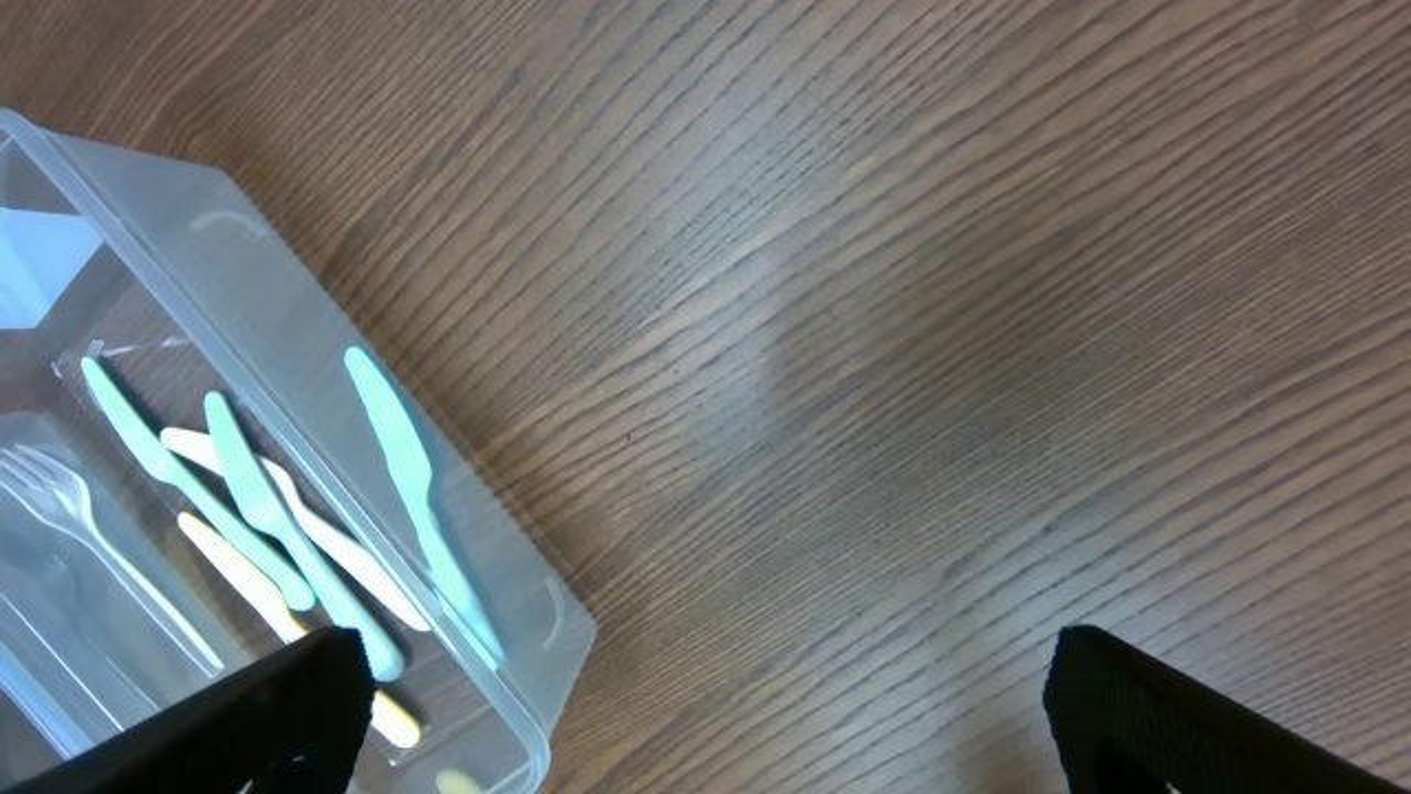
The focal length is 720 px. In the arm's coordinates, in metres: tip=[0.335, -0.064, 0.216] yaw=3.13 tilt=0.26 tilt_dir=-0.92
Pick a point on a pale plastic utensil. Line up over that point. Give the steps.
Pale plastic utensil: pixel (188, 442)
Spot straight below the gripper: (786, 363)
Gap right in the picture ≈ -0.308 m
Gap up in the picture ≈ -0.051 m
Picture right, in the arm's axes = (cos(yaw), sin(yaw)) = (cos(3.13), sin(3.13)) = (-1.000, 0.012)
Picture up, in the arm's axes = (-sin(yaw), cos(yaw)) = (-0.012, -1.000)
Move = gap right × picture right + gap up × picture up = -0.308 × (-1.000, 0.012) + (-0.051) × (-0.012, -1.000) = (0.309, 0.047) m
Goal = tip + move = (0.335, -0.064) + (0.309, 0.047) = (0.644, -0.017) m
Length of the move = √(0.309² + 0.047²) = 0.313 m
Lined up already (within 0.02 m)? 0.313 ≥ 0.02, so no
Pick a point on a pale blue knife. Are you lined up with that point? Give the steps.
Pale blue knife: pixel (408, 464)
Spot straight below the gripper: (786, 363)
Gap right in the picture ≈ -0.177 m
Gap up in the picture ≈ -0.052 m
Picture right, in the arm's axes = (cos(yaw), sin(yaw)) = (cos(3.13), sin(3.13)) = (-1.000, 0.012)
Picture up, in the arm's axes = (-sin(yaw), cos(yaw)) = (-0.012, -1.000)
Move = gap right × picture right + gap up × picture up = -0.177 × (-1.000, 0.012) + (-0.052) × (-0.012, -1.000) = (0.178, 0.050) m
Goal = tip + move = (0.335, -0.064) + (0.178, 0.050) = (0.513, -0.014) m
Length of the move = √(0.178² + 0.050²) = 0.185 m
Lined up (within 0.02 m)? 0.185 ≥ 0.02, so no
